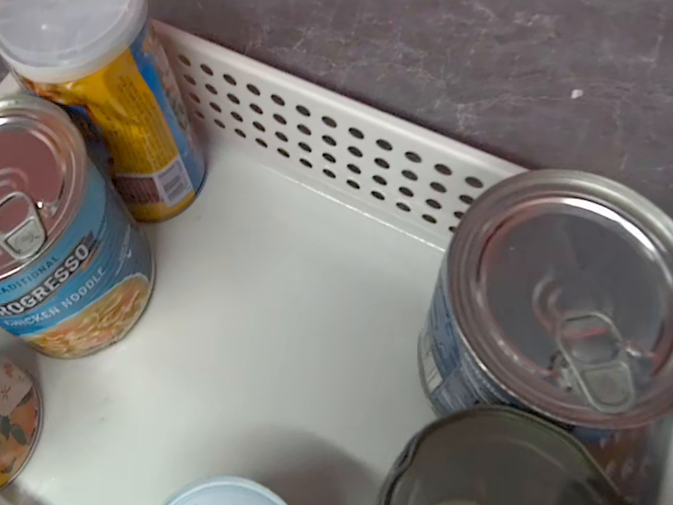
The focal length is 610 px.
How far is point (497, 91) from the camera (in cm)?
38.1
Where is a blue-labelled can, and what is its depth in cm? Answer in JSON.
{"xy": [10, 223], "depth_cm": 25.2}
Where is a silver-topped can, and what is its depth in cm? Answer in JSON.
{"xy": [571, 326], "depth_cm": 20.7}
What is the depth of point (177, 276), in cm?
34.7
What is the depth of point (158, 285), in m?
0.345
